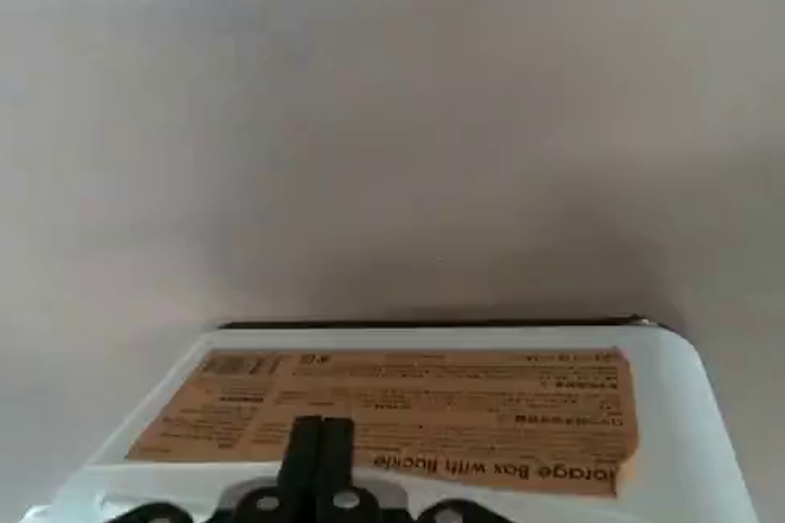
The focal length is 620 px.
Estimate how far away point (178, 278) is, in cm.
26.8
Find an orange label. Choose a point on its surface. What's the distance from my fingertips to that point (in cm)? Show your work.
Where the fingertips would meet: pixel (327, 443), depth ≈ 15.6 cm
Orange label: pixel (536, 419), depth ≈ 17.9 cm
Forward = object depth - fingertip depth = 17.9 - 15.6 = 2.3 cm
Right of the fingertips ≈ 5.9 cm
Down from the fingertips ≈ 0.1 cm
Straight-line distance = √(forward² + right² + down²) = √(2.3² + 5.9² + 0.1²) = 6.3 cm
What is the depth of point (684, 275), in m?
0.202
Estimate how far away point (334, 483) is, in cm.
11.6
